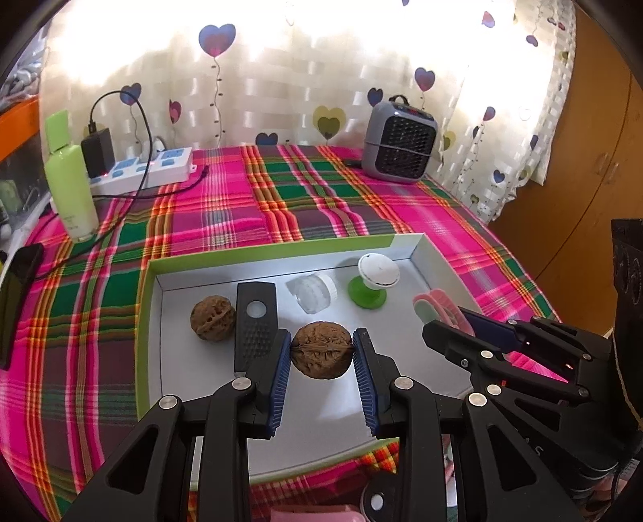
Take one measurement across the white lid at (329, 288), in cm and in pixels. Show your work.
True size ≈ 2.1 cm
Edges: (321, 273), (336, 299)
Apparent size = √((336 − 321)² + (299 − 273)²) = 30 px
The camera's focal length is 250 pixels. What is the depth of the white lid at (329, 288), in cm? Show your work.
Distance = focal length × true size / apparent size = 250 × 2.1 / 30 = 17.5 cm
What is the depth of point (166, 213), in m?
0.231
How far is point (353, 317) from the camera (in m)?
0.188
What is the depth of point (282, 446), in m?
0.117
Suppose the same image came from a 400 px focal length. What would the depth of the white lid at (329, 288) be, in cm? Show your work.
Distance = focal length × true size / apparent size = 400 × 2.1 / 30 = 28.0 cm
